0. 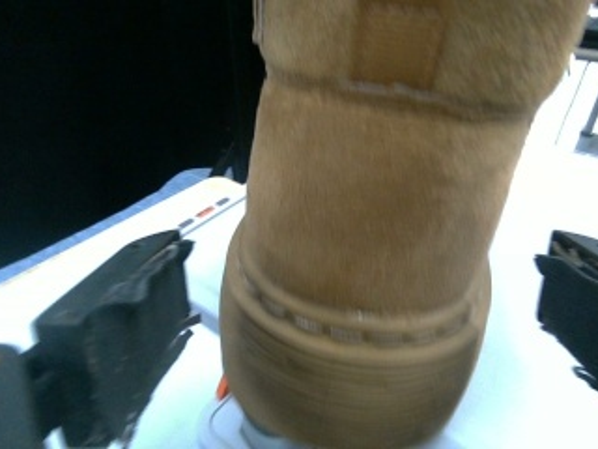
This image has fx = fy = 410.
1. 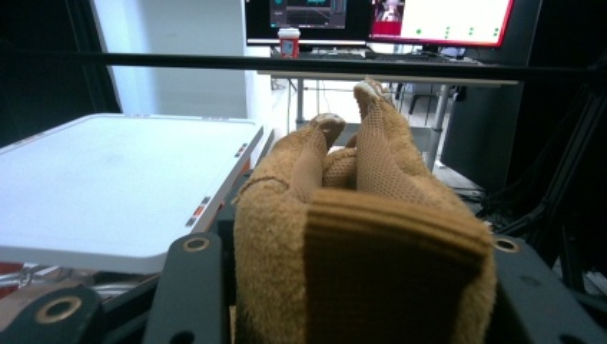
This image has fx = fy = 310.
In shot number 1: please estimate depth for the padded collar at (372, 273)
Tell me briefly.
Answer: I'd say 6 centimeters.
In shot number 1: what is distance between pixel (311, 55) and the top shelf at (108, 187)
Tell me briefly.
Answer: approx 142 centimeters
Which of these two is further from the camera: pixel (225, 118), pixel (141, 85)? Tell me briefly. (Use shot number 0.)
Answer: Pixel (225, 118) is deeper.
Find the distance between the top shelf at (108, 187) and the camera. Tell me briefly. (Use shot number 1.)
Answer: Looks like 25 centimeters.
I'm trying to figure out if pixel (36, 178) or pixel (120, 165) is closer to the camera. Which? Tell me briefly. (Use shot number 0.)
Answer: Pixel (36, 178) sits closer.
